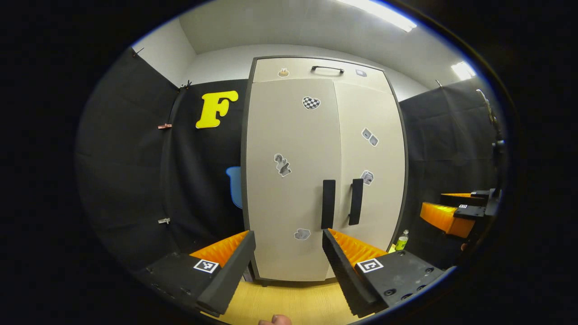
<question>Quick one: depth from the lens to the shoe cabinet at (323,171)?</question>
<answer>approx. 36.6 cm</answer>
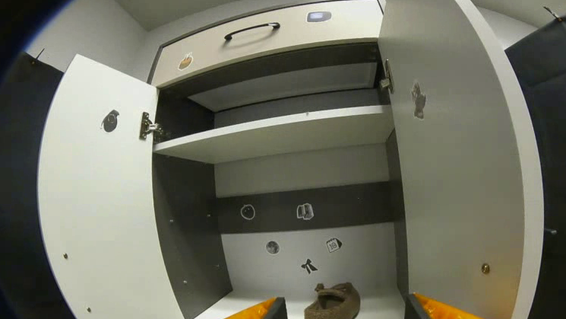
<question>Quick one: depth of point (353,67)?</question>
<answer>approx. 50.1 cm</answer>
